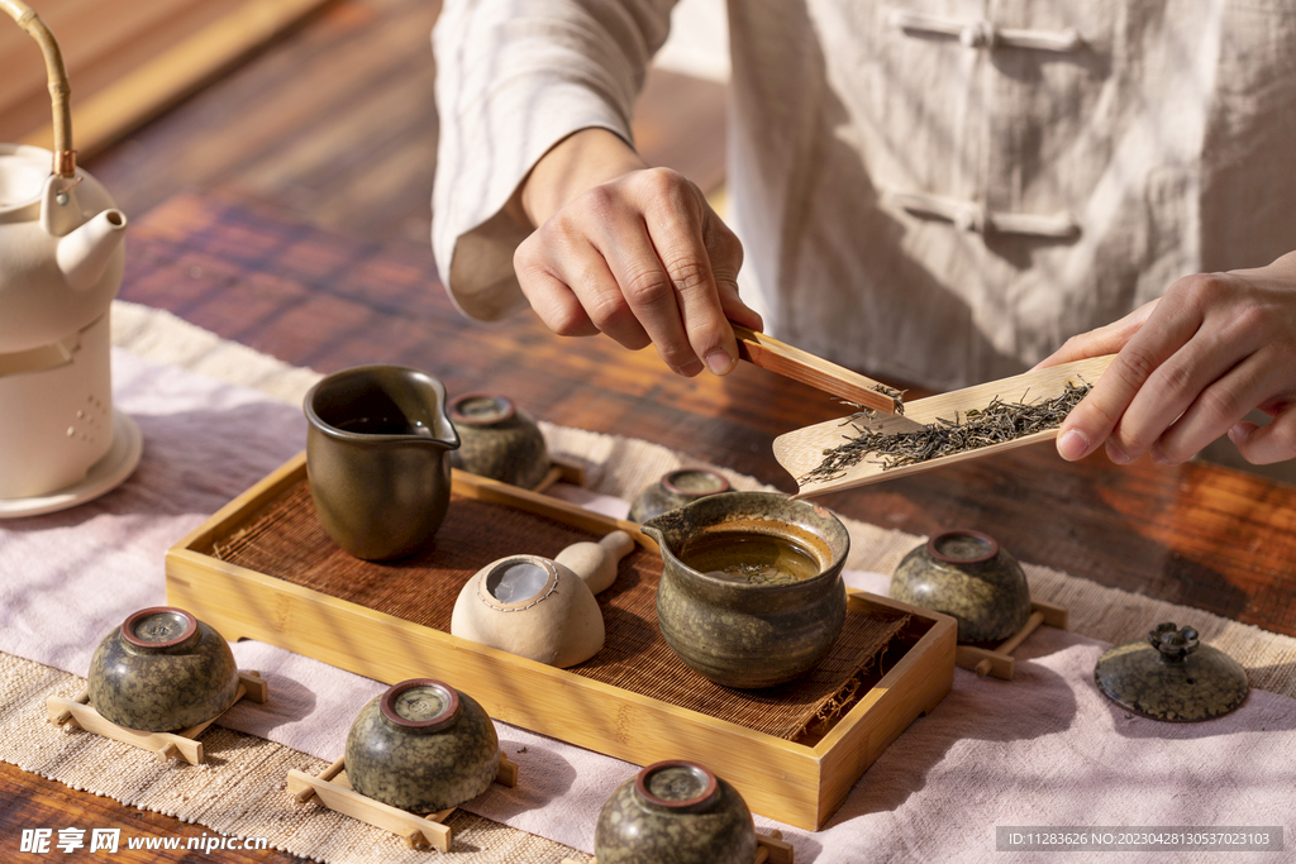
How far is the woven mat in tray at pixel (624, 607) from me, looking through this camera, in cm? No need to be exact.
95 centimeters
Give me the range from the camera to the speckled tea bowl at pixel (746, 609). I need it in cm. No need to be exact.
86 centimeters
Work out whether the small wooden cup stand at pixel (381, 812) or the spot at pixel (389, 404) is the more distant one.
the spot at pixel (389, 404)
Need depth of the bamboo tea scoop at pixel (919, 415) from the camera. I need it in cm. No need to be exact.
91 centimeters
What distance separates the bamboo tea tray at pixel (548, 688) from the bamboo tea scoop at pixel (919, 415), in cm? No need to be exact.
21 centimeters
